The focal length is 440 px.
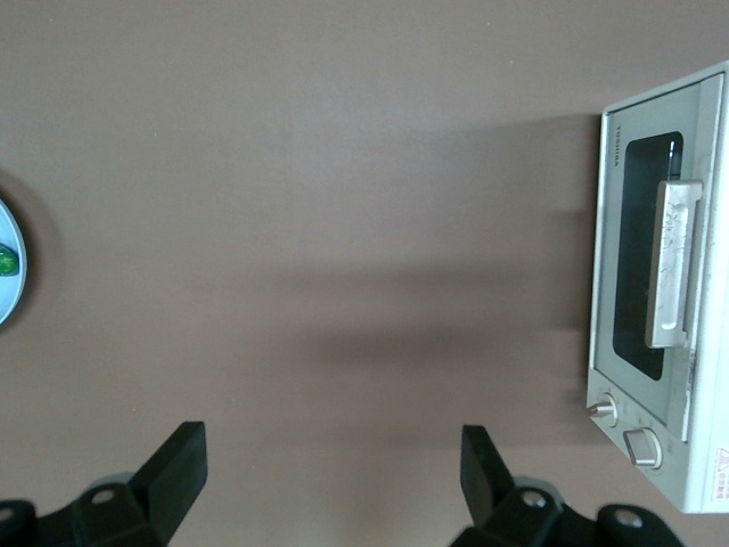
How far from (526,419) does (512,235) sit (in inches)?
9.67

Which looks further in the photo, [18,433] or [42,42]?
[18,433]

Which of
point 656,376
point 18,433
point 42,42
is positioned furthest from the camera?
point 18,433

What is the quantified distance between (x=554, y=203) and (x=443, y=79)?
19.5 cm

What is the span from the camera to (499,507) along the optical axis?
0.095 m

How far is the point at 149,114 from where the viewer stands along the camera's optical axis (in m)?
0.508

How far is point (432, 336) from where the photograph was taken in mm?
554

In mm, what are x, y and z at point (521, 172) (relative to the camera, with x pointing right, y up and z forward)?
(179, 120, 517)

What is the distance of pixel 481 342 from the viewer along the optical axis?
1.823 feet

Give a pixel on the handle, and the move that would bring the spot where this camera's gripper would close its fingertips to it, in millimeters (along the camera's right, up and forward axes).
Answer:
(673, 263), offset (249, 62, 188)

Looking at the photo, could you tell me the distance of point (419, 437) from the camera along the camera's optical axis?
22.83 inches

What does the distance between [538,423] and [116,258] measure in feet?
1.896

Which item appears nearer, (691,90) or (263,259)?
(691,90)

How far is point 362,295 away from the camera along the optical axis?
0.546m

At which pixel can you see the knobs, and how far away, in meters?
[604, 408], 0.478 meters

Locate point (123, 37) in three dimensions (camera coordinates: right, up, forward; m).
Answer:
(-0.279, 0.269, 0.493)

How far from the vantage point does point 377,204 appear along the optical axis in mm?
525

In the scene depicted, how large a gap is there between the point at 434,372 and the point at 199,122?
41.7cm

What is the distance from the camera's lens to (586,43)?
493 millimetres
